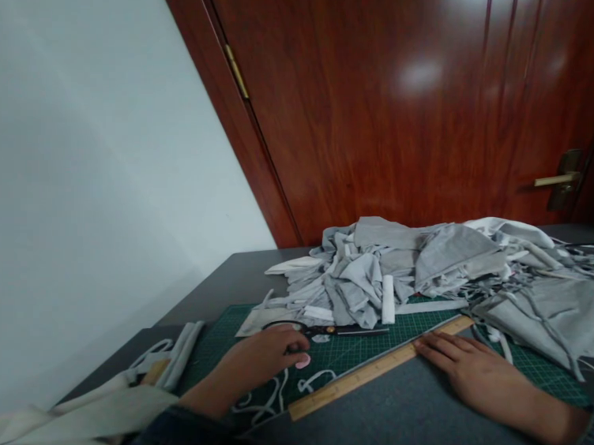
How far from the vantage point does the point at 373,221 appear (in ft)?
2.173

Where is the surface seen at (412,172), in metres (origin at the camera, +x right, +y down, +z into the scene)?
(0.330, -0.198, 0.689)

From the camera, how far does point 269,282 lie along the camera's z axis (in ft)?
2.155

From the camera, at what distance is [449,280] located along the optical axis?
0.422 m

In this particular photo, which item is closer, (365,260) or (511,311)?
(511,311)

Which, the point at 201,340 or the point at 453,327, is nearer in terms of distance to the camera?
the point at 453,327

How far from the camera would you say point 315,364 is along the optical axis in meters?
0.364

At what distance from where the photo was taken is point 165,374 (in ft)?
1.381

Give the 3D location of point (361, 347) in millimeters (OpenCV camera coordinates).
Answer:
(101, 274, 371)

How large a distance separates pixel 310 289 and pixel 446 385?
0.327m

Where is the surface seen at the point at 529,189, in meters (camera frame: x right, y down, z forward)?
(0.687, -0.142, 0.615)

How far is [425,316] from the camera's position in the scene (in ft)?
1.284

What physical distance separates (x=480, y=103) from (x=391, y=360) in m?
0.794

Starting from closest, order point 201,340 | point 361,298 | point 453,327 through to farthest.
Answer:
point 453,327 → point 361,298 → point 201,340

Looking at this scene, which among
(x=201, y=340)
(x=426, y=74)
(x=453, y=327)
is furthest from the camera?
(x=426, y=74)

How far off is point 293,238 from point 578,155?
900 millimetres

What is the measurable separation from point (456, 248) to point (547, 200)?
0.496 meters

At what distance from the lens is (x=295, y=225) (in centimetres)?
85.1

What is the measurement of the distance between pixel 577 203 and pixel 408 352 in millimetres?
789

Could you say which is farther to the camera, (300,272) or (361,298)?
(300,272)

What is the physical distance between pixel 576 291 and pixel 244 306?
623 millimetres

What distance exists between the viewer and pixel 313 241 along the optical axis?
879mm

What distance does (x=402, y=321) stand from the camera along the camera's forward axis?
0.395 m
